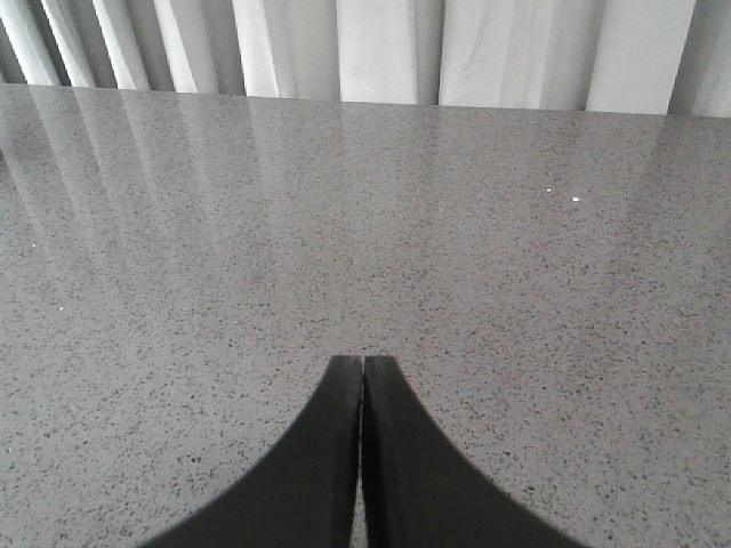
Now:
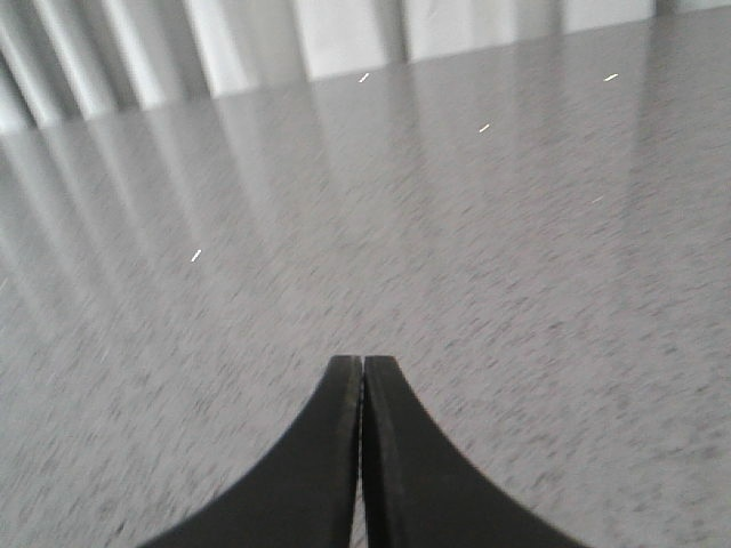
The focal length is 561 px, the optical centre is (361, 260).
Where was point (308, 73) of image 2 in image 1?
[339, 96]
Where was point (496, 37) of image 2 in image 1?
[522, 101]
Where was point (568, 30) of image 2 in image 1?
[590, 110]
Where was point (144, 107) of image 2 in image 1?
[175, 94]
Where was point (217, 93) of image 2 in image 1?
[248, 94]
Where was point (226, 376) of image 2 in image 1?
hidden
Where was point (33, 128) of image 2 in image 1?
[62, 85]
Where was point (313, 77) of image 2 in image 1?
[343, 100]
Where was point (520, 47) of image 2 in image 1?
[542, 115]
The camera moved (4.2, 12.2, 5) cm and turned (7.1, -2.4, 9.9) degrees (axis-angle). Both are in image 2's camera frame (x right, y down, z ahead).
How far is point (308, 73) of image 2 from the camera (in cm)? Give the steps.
Match in image 1: (339, 96)
Lens distortion: small
Without the rotation = (339, 96) rotated by (-7.1, 2.4, -9.9) degrees = (342, 173)
Shift in y = 173 - 73 = 100 px
Pixels from centre = 173 - 260 = -87 px
Depth = (focal length * move down - pixels from centre * move ahead) / shift = (561 * 12.2 - (-87) * 5) / 100 = (6844.2 - (-435)) / 100 = 7279.2 / 100 = 72.8 cm
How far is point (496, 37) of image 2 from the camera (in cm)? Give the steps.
Match in image 1: (522, 101)
Lens distortion: small
Without the rotation = (522, 101) rotated by (-7.1, 2.4, -9.9) degrees = (519, 146)
Shift in y = 146 - 37 = 109 px
Pixels from centre = 146 - 260 = -114 px
Depth = (focal length * move down - pixels from centre * move ahead) / shift = (561 * 12.2 - (-114) * 5) / 109 = (6844.2 - (-570)) / 109 = 7414.2 / 109 = 68.0 cm
